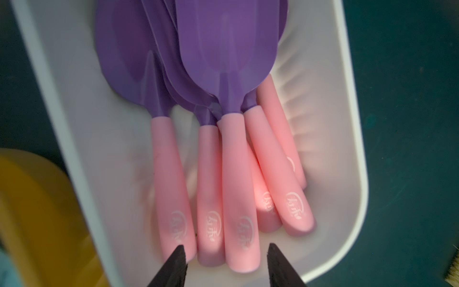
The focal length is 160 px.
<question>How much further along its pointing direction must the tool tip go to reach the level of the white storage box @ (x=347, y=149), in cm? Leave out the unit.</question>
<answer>3.3</answer>
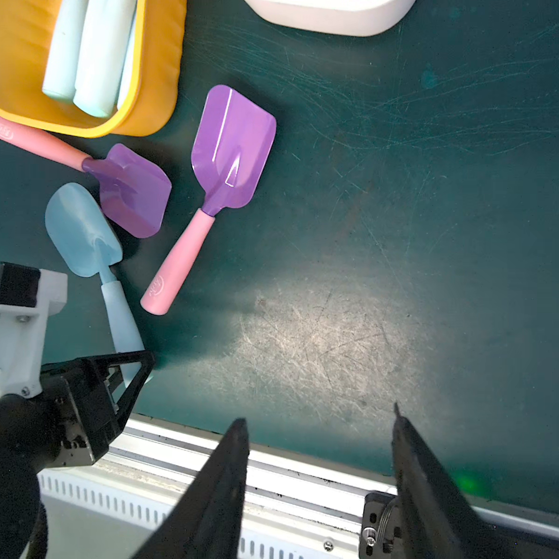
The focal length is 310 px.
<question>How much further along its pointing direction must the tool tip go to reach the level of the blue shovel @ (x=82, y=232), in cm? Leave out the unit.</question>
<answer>23.7</answer>
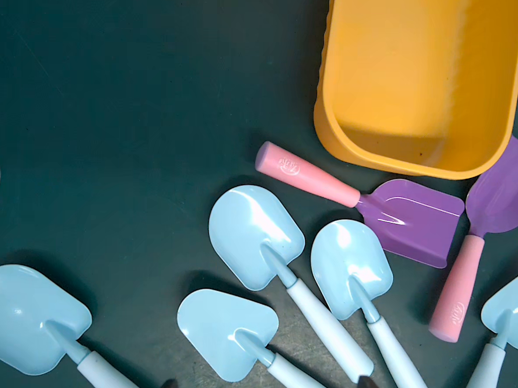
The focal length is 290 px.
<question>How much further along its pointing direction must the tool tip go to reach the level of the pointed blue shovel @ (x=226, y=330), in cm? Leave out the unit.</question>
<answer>12.5</answer>
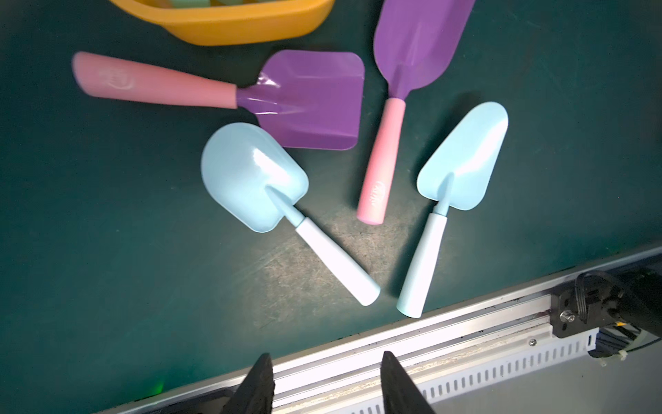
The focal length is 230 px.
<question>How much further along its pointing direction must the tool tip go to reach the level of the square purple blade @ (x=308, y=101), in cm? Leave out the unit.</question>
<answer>15.4</answer>
